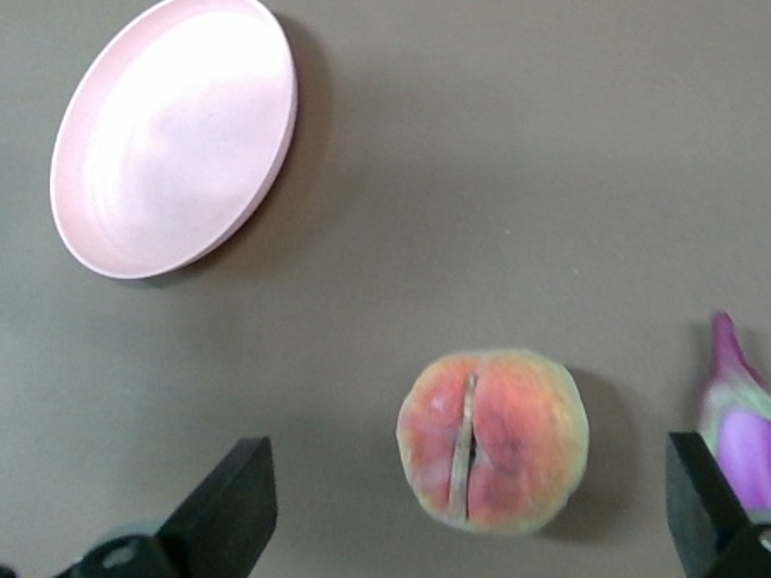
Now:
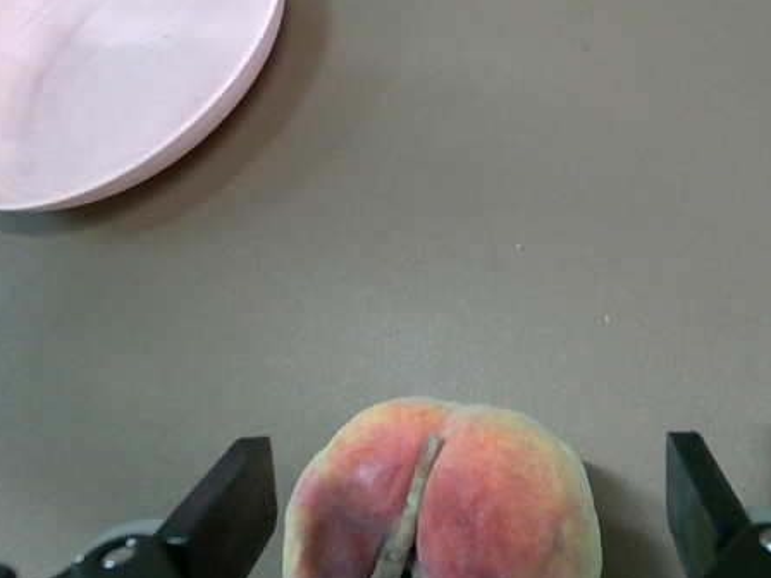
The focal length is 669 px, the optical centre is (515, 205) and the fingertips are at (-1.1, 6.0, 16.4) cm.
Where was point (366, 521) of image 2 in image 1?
[443, 429]
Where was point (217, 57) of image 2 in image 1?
[258, 125]
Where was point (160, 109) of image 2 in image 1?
[225, 175]
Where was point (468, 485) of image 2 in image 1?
[496, 398]
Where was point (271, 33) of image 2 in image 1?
[294, 104]
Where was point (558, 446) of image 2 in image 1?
[547, 365]
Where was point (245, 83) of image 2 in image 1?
[286, 143]
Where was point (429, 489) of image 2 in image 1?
[475, 404]
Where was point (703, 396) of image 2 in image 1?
[642, 310]
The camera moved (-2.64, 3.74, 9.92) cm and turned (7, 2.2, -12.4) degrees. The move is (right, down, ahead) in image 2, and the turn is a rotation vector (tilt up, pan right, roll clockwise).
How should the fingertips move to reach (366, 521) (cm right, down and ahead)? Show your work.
Same point in image 1: (443, 429)
Lens distortion: small, but the point shifts too little to triangulate reliably
Depth ~ 15.6 cm
Right of the camera = (x - centre x) * depth / focal length = (366 - 515) * 15.6 / 669 = -3.5 cm
Down from the camera = (y - centre y) * depth / focal length = (521 - 205) * 15.6 / 669 = 7.4 cm
Offset = (right, down, depth) - fingertips = (-3.5, 7.4, 15.6) - (-1.1, 6.0, 16.4) = (-2.4, 1.4, -0.8) cm
Between the fingers? maybe
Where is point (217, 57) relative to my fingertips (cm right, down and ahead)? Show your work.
Same point in image 1: (258, 125)
Lens distortion: small
With the camera's turn undone = (258, 125) rotated by (-7, -2.2, 12.4) degrees = (246, 150)
Parallax in y = 150 - 57 = 93 px
Pixels from centre = 150 - 205 = -55 px
Depth = (focal length * move down - pixels from centre * move ahead) / parallax = (669 * 3.74 - (-55) * 9.92) / 93 = (2502.06 - (-545.6)) / 93 = 3047.66 / 93 = 32.8 cm
Right of the camera = (x - centre x) * depth / focal length = (217 - 515) * 32.8 / 669 = -14.6 cm
Down from the camera = (y - centre y) * depth / focal length = (57 - 205) * 32.8 / 669 = -7.3 cm
Offset = (right, down, depth) - fingertips = (-14.6, -7.3, 32.8) - (-1.1, 6.0, 16.4) = (-13.5, -13.3, 16.4) cm
Between the fingers? no
